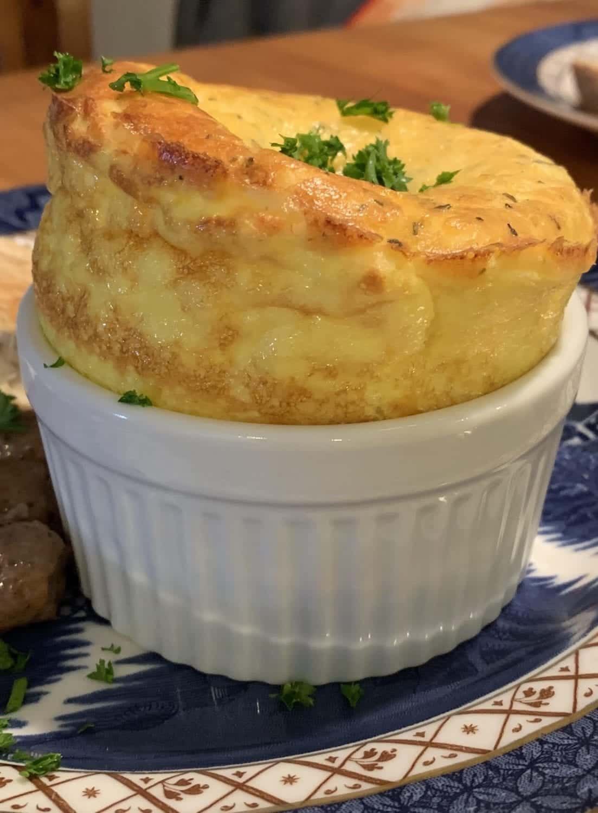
Q: I want to know how far the ramekin rim at column 306, row 432 is from the spot at column 281, row 623. (in centimeters) Reply in plain English.
A: Close to 3.9 centimeters.
Q: Length of the straight line joining the spot at column 515, row 172 and the white ceramic ramekin at column 302, row 520 (centimeters)? Reply in plain English.
A: It comes to 7.2 centimeters.
Q: Give an estimate of the distance between the spot at column 194, row 282 and the spot at column 95, row 178. (in centimeters) Reply in plain English.
A: 2.5 centimeters
Q: the depth at the white ceramic ramekin (centimeters)? Reply in plain English.
A: Maybe 22.9 centimeters.
Q: How far does the ramekin rim at column 306, row 432 lie from the point of view of this shot (centimeters)? Reply in plain English.
A: It's about 22.1 centimeters away.
